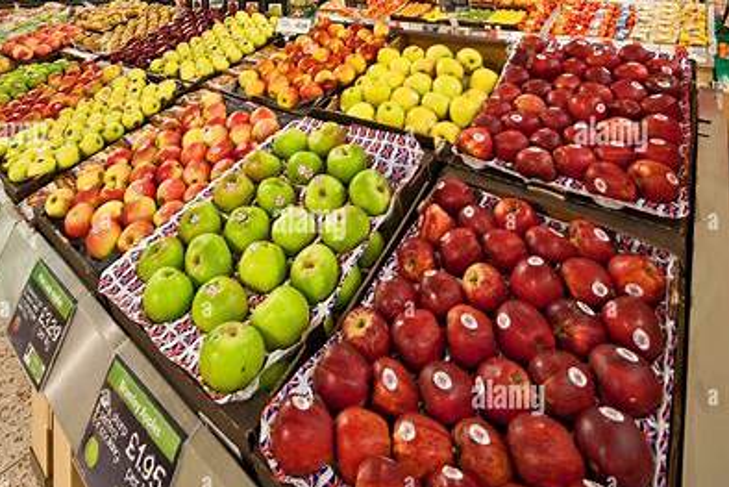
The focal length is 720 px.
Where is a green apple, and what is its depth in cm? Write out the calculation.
Location: (232, 356)
Edge pixels: (211, 387), (252, 326)
Size in pixels = sqrt((252 - 211)^2 + (387 - 326)^2) = 73 px
Actual size ≈ 8.7 cm
Depth = focal length * actual size / size in pixels = 720 * 8.7 / 73 = 85.8 cm
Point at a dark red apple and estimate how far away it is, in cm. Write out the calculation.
Location: (544, 454)
Edge pixels: (517, 417), (568, 486)
Size in pixels = sqrt((568 - 517)^2 + (486 - 417)^2) = 86 px
Actual size ≈ 8.5 cm
Depth = focal length * actual size / size in pixels = 720 * 8.5 / 86 = 71.2 cm
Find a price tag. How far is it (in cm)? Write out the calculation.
Location: (41, 321)
Edge pixels: (36, 387), (43, 262)
Size in pixels = sqrt((43 - 36)^2 + (387 - 262)^2) = 125 px
Actual size ≈ 20.6 cm
Depth = focal length * actual size / size in pixels = 720 * 20.6 / 125 = 118.7 cm
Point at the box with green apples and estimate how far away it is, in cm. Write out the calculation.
Location: (261, 252)
Edge pixels: (154, 345), (395, 134)
Size in pixels = sqrt((395 - 154)^2 + (345 - 134)^2) = 320 px
Actual size ≈ 45.1 cm
Depth = focal length * actual size / size in pixels = 720 * 45.1 / 320 = 101.5 cm
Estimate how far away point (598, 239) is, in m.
0.94
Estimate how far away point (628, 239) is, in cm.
95.7
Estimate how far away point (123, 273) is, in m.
1.07
